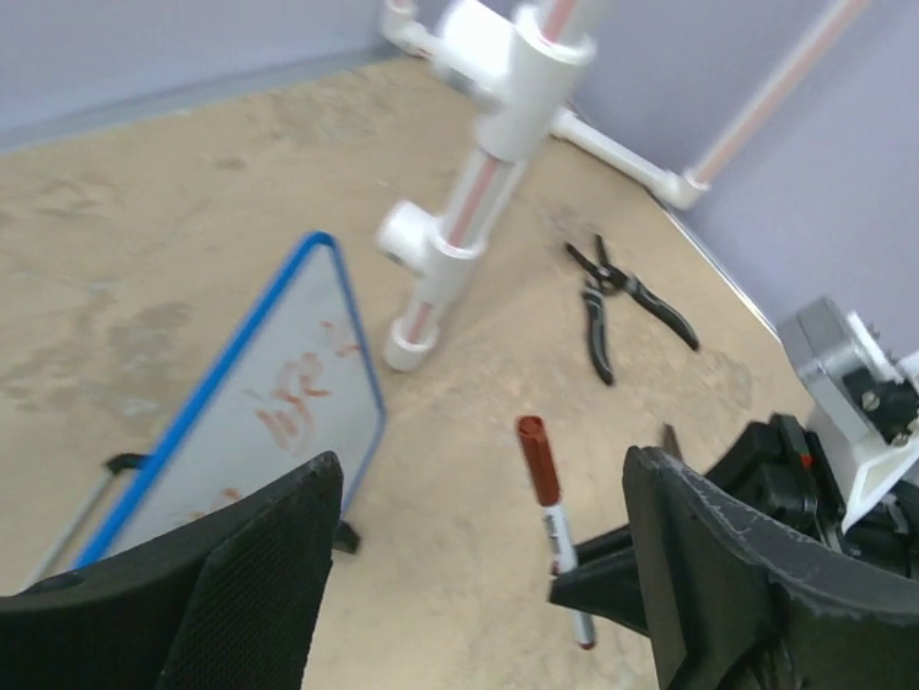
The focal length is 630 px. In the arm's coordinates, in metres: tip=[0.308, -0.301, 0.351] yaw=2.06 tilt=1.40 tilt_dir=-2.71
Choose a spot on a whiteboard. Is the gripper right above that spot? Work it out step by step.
Whiteboard: pixel (273, 414)
Where the gripper would land: (344, 634)
Gap right in the image ~ -0.063 m
Gap up in the image ~ 0.075 m
Image right, in the arm's axes = (cos(yaw), sin(yaw)) = (cos(2.06), sin(2.06)) = (-0.470, 0.883)
Image up, in the arm's axes = (-sin(yaw), cos(yaw)) = (-0.883, -0.470)
Move = gap right * image right + gap up * image up = -0.063 * (-0.470, 0.883) + 0.075 * (-0.883, -0.470) = (-0.037, -0.091) m
Target = tip + move = (0.308, -0.301) + (-0.037, -0.091) = (0.271, -0.392) m
Length of the move = sqrt((-0.037)**2 + (-0.091)**2) = 0.098 m
Lined up (within 0.02 m)? 0.098 >= 0.02, so no
